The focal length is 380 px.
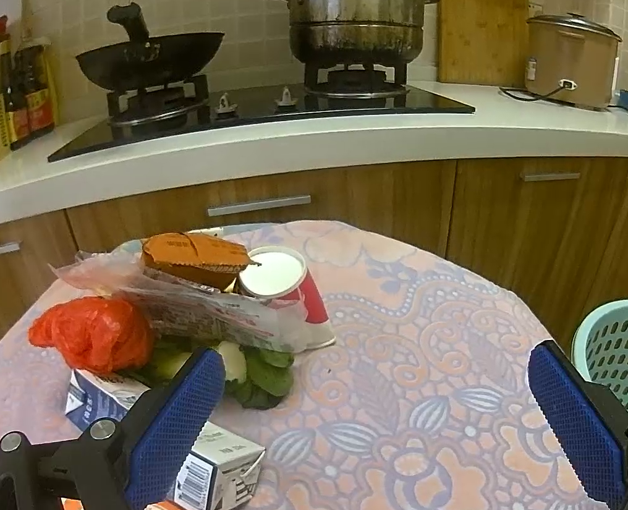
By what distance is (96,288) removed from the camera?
23.4 cm

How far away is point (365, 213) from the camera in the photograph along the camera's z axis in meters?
0.555

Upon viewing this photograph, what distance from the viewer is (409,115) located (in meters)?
0.544

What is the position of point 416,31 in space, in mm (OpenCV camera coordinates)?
(185, -436, 630)

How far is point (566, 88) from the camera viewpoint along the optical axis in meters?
0.709

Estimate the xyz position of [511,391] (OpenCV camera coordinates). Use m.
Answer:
(0.146, 0.107, 0.248)

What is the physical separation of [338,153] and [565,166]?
423 mm

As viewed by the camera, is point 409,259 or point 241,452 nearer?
point 241,452

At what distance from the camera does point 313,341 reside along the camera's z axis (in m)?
0.298

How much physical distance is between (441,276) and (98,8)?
106.2cm

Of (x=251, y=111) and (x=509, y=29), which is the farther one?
(x=509, y=29)

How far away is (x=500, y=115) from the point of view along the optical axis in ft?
1.859

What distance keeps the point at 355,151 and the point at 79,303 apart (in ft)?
1.247

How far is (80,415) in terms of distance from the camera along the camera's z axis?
202mm

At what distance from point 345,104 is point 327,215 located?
20.7cm

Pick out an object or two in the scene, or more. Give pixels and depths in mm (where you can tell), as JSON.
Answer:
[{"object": "red cup", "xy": [292, 290]}, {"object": "red plastic bag", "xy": [94, 334], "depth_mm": 214}, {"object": "clear wrapper", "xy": [217, 315]}, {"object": "white-blue carton", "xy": [211, 470], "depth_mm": 162}, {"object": "brown packet", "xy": [193, 256], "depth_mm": 210}, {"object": "round table", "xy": [409, 420], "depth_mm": 241}]

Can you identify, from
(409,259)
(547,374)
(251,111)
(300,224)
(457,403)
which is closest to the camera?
(547,374)

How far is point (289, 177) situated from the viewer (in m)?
0.504
